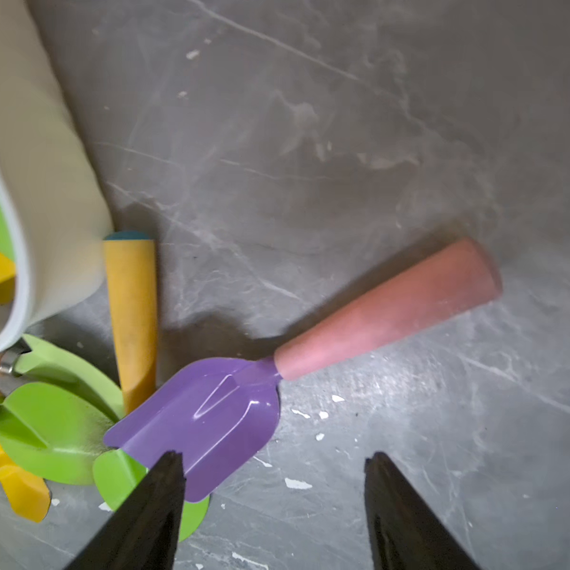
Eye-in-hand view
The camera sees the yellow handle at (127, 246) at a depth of 164 millimetres.
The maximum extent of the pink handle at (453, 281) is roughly 100 millimetres.
